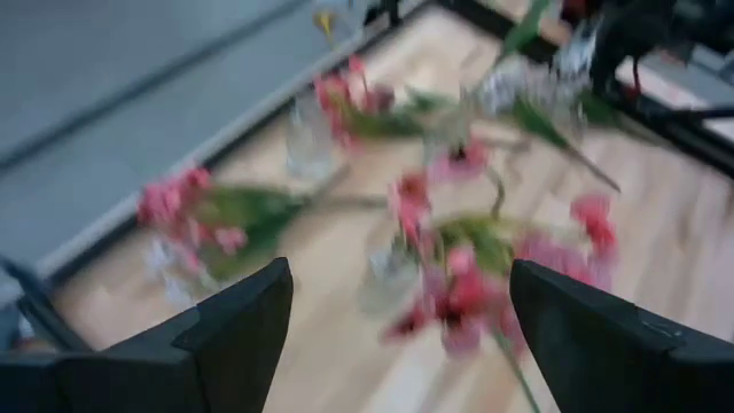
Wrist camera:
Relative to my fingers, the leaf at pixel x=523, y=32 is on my right.
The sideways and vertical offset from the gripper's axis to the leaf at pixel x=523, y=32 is 161 mm to the right and 101 mm up.
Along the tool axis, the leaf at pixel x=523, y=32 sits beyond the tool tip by 362 mm.
